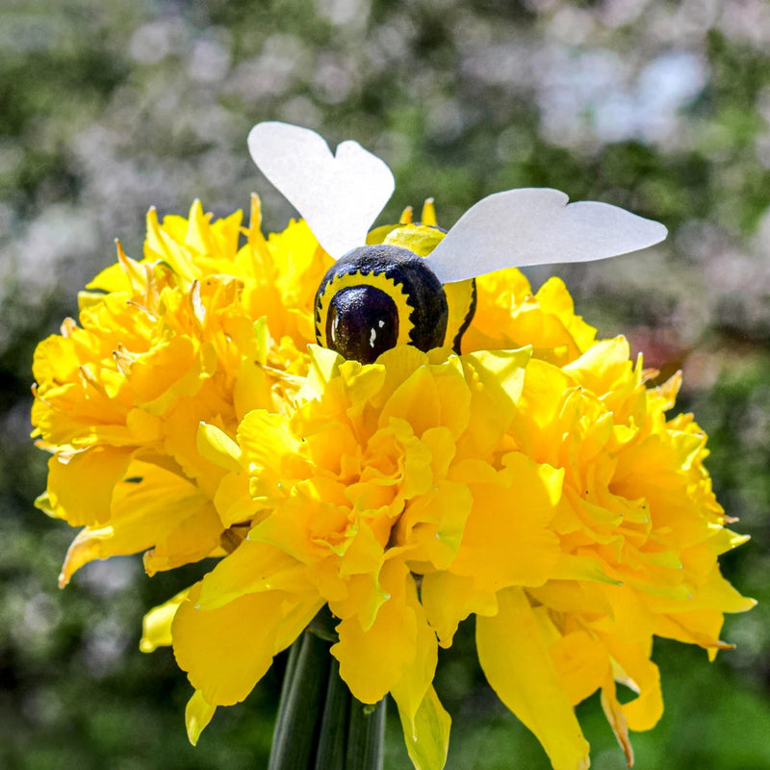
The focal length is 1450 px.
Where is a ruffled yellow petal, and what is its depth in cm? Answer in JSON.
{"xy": [379, 642], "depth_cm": 20.0}
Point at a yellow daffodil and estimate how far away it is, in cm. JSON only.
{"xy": [167, 380], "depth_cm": 21.4}
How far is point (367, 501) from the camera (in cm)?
20.1
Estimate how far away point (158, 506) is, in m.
0.221
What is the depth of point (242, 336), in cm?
21.8
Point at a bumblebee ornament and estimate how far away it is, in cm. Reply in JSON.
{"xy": [422, 254], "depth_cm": 22.9}
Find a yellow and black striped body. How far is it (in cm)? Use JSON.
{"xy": [391, 296], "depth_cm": 21.3}
